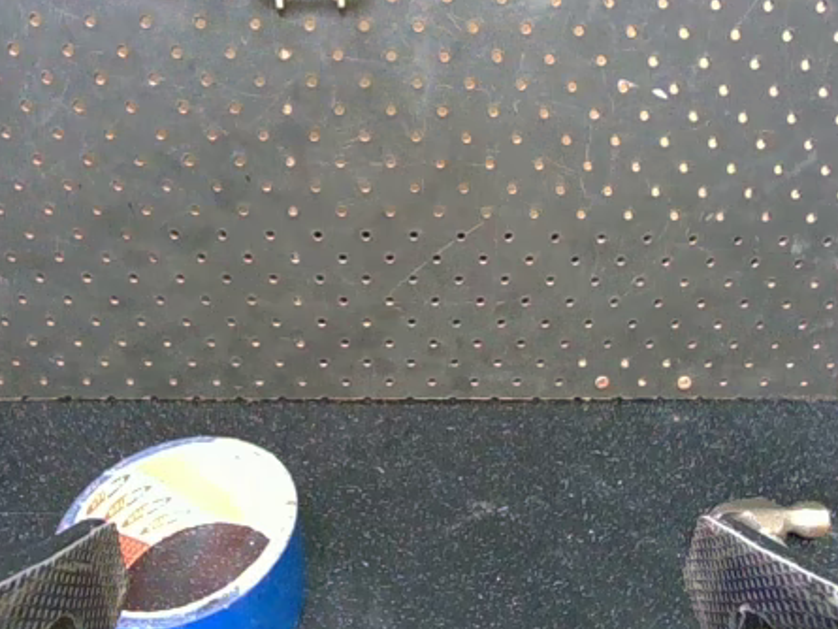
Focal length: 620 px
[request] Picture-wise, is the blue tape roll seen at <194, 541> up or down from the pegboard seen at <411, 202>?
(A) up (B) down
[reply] B
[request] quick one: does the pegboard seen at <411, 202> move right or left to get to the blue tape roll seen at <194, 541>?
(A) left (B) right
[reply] A
